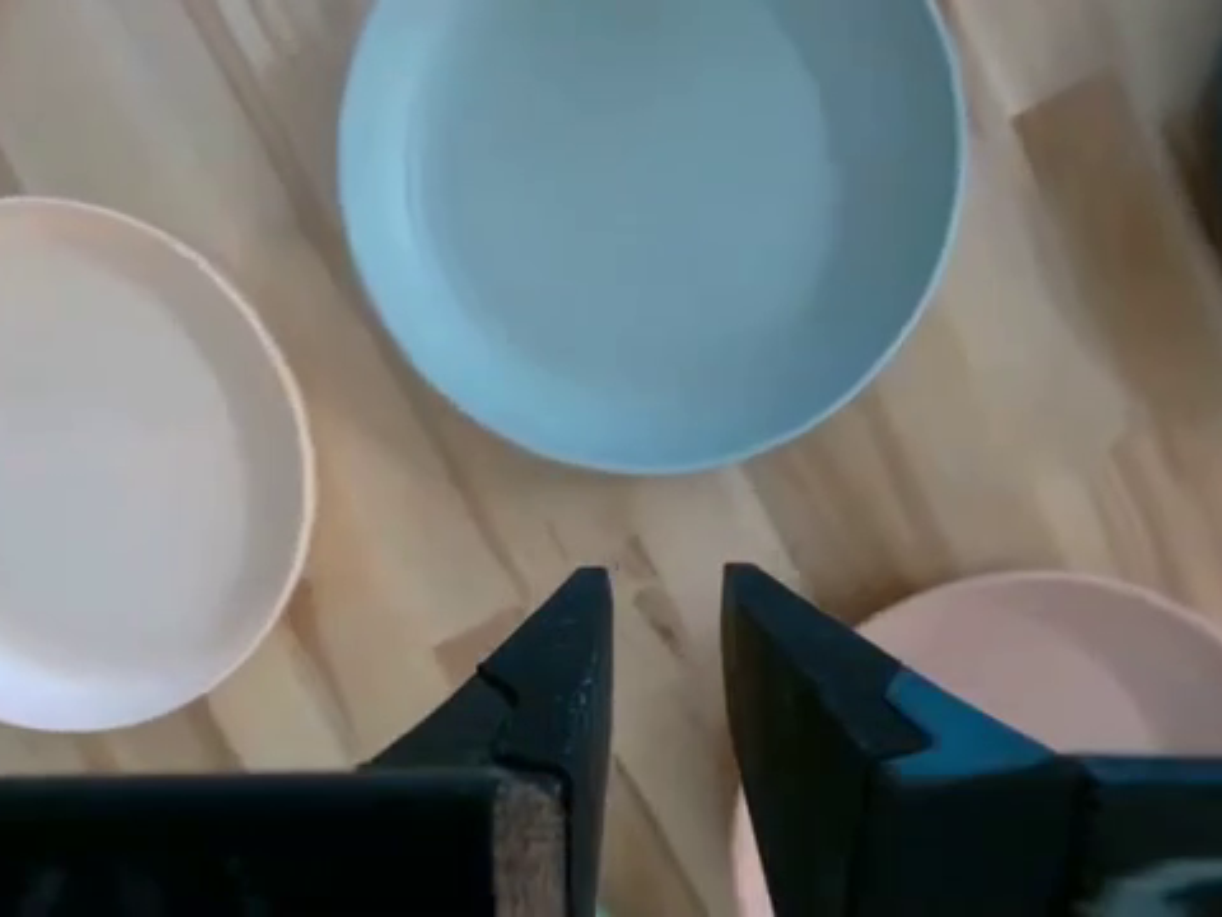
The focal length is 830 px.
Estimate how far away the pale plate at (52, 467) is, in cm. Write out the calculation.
True size: about 18.6 cm
Edge pixels: (48, 199), (48, 727)
Apparent size = 727 - 199 = 528 px
Depth = focal length * true size / apparent size = 830 * 18.6 / 528 = 29.2 cm
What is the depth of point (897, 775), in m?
0.06
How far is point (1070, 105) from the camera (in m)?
0.28
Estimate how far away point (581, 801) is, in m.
0.07
